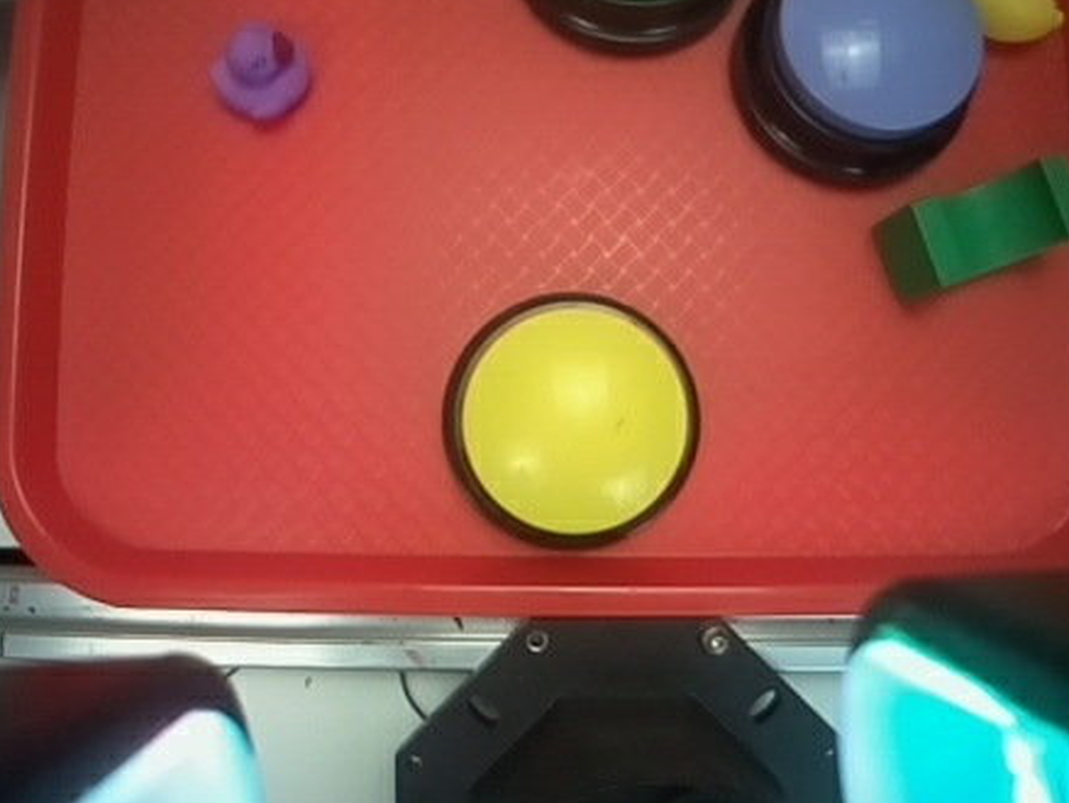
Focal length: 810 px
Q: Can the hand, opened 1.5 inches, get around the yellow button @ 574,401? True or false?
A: False.
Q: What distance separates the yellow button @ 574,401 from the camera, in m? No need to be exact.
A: 0.25 metres.
